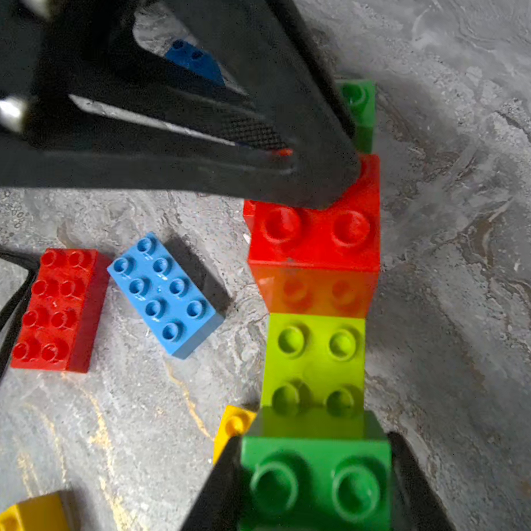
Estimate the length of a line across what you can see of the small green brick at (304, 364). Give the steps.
Real size ~ 2.8 cm
Opposite edges: (265, 362), (364, 368)
Size in the image = sqrt((364 - 265)**2 + (368 - 362)**2) = 99 px
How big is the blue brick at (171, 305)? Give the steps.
Real size ~ 6.6 cm
Opposite edges: (126, 251), (201, 342)
Size in the image = sqrt((201 - 126)**2 + (342 - 251)**2) = 118 px
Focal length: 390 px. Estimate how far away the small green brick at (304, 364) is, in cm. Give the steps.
Depth = focal length * real size / size in the image = 390 * 2.8 / 99 = 11.0 cm
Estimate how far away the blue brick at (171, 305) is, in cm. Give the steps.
Depth = focal length * real size / size in the image = 390 * 6.6 / 118 = 21.8 cm
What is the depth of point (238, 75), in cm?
6.9
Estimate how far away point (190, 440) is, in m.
0.205
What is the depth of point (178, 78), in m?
0.105
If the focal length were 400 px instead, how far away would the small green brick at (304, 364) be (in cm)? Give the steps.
Depth = focal length * real size / size in the image = 400 * 2.8 / 99 = 11.3 cm
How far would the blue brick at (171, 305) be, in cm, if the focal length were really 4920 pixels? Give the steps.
Depth = focal length * real size / size in the image = 4920 * 6.6 / 118 = 275.2 cm
